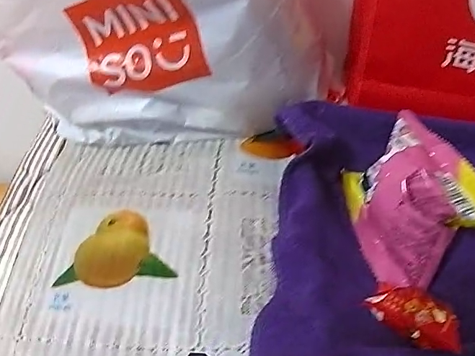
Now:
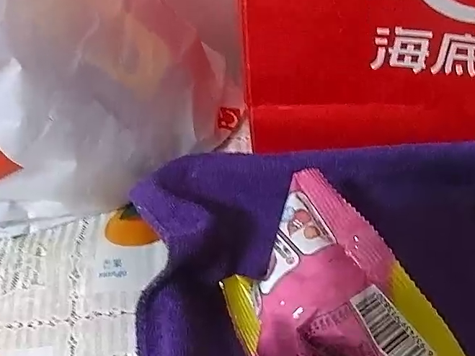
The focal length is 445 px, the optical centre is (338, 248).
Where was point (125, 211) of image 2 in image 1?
[258, 138]
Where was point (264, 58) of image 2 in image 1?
[378, 46]
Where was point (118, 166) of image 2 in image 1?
[269, 97]
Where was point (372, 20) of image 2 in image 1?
[446, 33]
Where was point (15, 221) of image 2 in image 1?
[171, 125]
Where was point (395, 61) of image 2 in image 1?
[457, 63]
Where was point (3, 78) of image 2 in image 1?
[233, 5]
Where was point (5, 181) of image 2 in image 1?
[193, 81]
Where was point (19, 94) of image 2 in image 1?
[238, 19]
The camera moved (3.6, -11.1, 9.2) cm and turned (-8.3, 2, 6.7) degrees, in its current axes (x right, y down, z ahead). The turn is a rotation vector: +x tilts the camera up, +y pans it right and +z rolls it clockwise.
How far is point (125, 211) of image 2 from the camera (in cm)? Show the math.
In image 1: (258, 138)
Lens distortion: too large to triangulate
Depth by eye ≈ 24.7 cm
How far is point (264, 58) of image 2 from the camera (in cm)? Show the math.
In image 1: (378, 46)
Lens distortion: too large to triangulate
Depth by eye ≈ 20.5 cm
